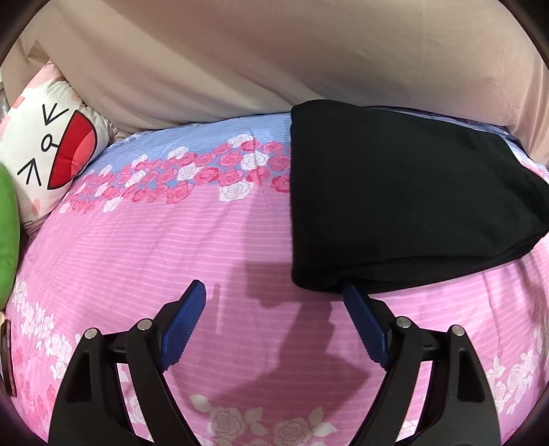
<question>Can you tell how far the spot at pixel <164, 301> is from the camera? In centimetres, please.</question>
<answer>Somewhere near 14.3 cm.</answer>
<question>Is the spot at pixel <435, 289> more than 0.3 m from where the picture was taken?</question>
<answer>Nope.</answer>
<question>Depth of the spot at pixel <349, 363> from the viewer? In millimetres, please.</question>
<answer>Around 101 mm.</answer>
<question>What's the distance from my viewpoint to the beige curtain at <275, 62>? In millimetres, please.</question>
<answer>I'd say 231 mm.</answer>
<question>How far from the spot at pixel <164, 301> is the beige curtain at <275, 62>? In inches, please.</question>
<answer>Straight line: 12.3 in.</answer>
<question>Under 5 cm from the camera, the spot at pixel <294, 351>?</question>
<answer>Nope.</answer>
